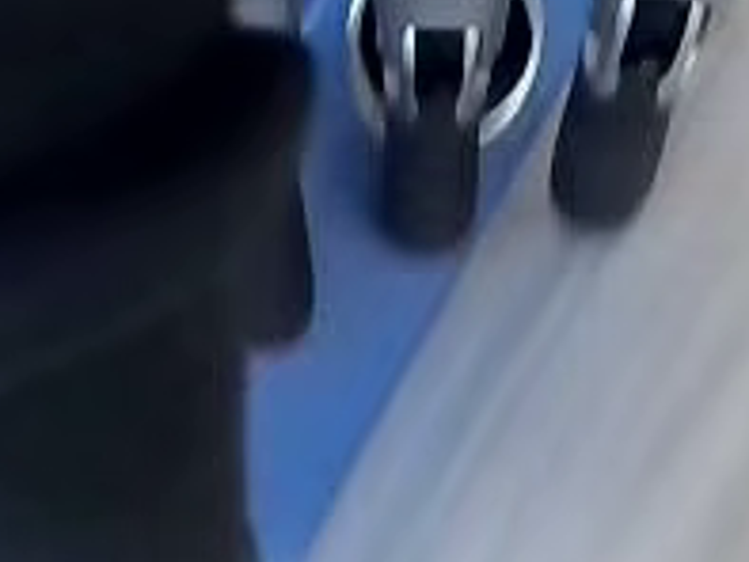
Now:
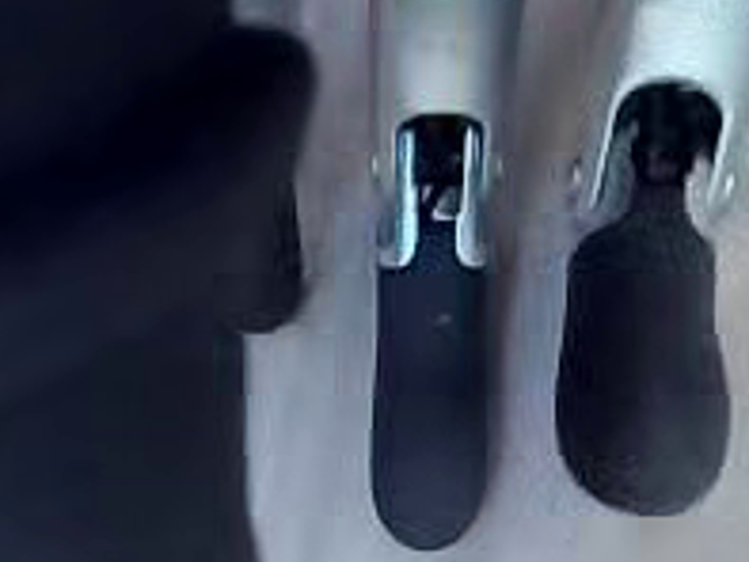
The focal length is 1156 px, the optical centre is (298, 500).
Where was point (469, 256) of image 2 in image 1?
moved
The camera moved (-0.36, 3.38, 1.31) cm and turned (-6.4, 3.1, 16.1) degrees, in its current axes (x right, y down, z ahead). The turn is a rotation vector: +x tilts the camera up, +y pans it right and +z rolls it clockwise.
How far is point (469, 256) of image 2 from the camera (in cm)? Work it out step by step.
In image 1: it moved, so can't triangulate
Depth by eye ≈ 13.7 cm
